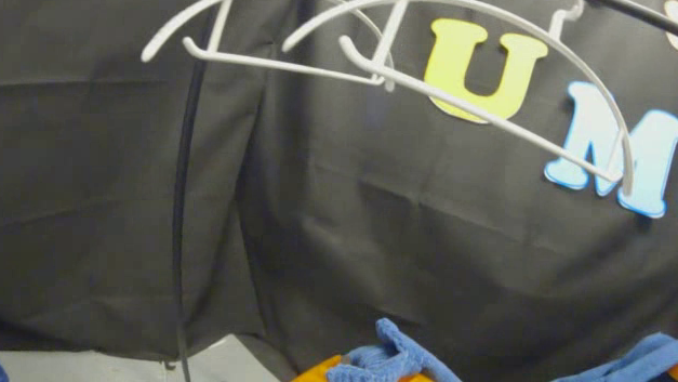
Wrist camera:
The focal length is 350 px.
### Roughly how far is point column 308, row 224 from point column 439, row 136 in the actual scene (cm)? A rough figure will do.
50 cm

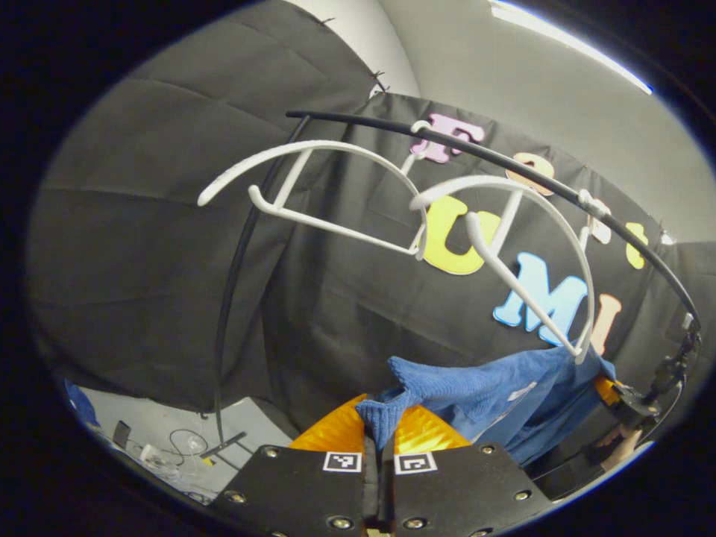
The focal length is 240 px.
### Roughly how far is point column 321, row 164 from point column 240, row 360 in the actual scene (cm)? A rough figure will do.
112 cm

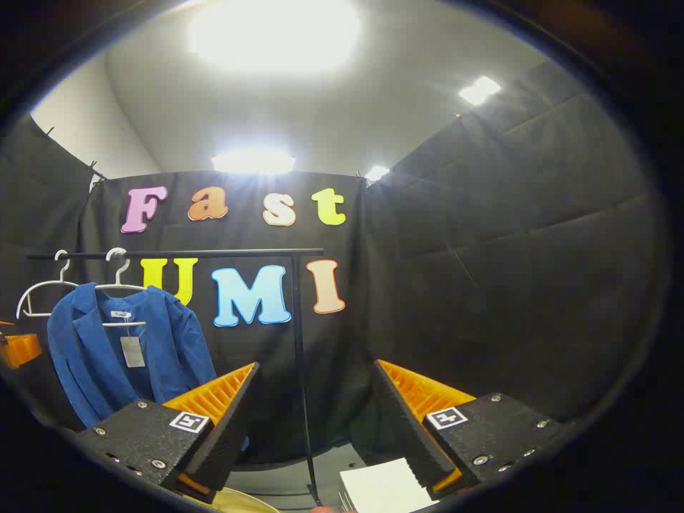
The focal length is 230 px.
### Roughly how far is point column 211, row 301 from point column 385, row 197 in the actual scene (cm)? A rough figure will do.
107 cm

